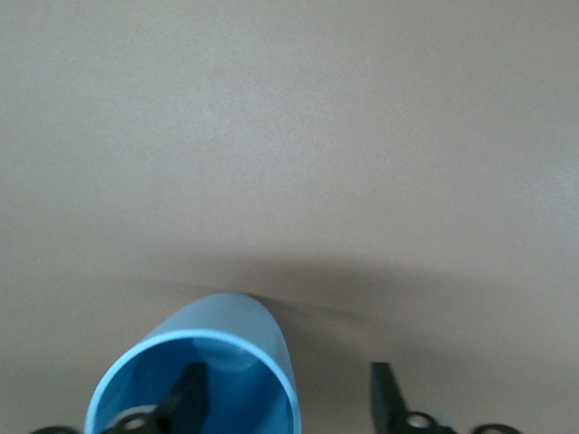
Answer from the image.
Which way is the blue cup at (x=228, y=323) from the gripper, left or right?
Left.
